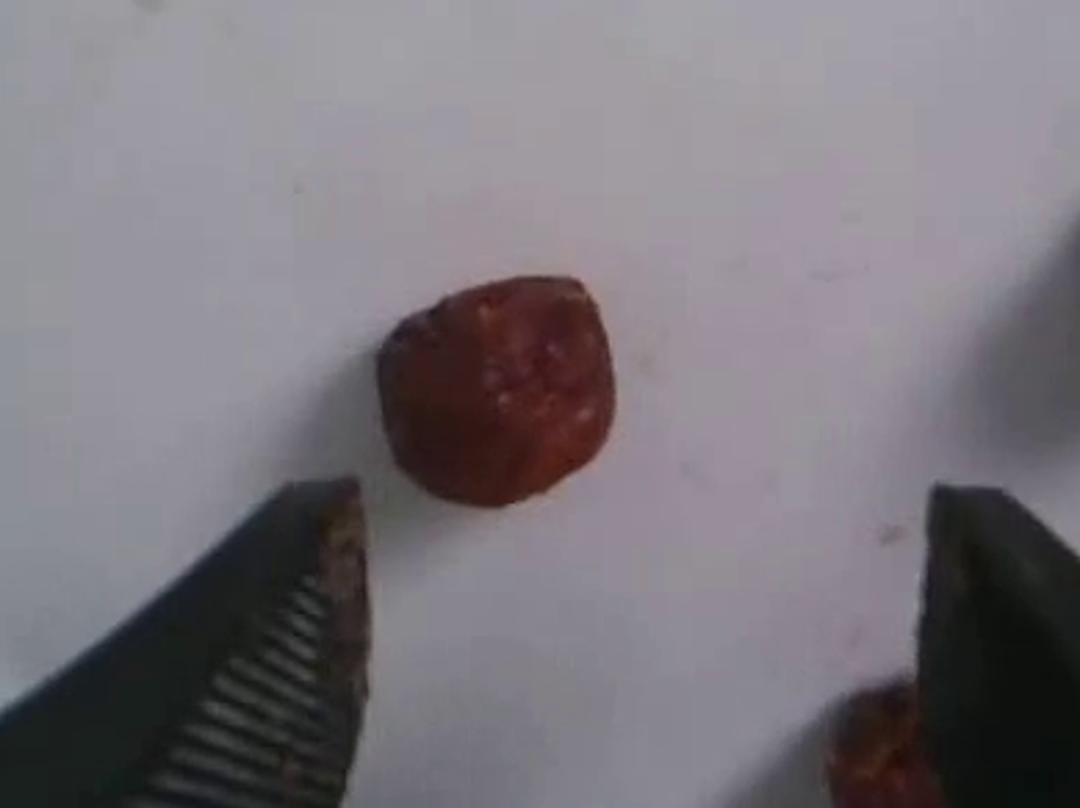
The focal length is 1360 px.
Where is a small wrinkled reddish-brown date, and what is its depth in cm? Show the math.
Pixel: (497, 386)
Endpoints: (383, 422), (611, 365)
Apparent size = sqrt((611 - 383)^2 + (422 - 365)^2) = 235 px
True size: about 2.6 cm
Depth = focal length * true size / apparent size = 1360 * 2.6 / 235 = 15.0 cm
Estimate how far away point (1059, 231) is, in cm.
16.1
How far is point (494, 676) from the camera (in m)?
0.17
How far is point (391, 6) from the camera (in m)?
0.15
